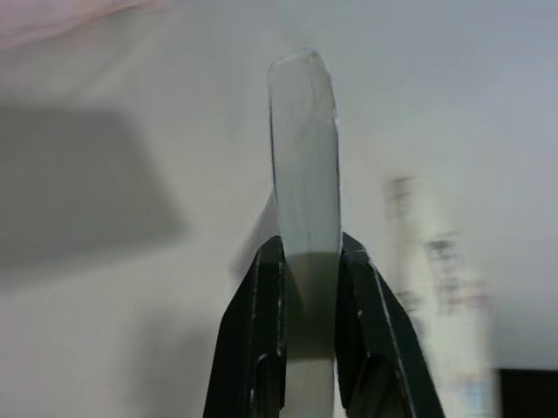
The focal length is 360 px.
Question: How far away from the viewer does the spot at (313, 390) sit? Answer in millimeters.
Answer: Estimated at 88 millimeters.

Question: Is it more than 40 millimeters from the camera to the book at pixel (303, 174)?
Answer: yes

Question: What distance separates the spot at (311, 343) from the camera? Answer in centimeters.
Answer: It's 8.3 centimeters away.

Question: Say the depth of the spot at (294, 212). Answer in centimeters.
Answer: It's 8.1 centimeters away.

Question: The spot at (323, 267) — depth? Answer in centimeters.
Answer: The spot at (323, 267) sits about 8.0 centimeters away.

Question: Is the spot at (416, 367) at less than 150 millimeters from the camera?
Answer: yes

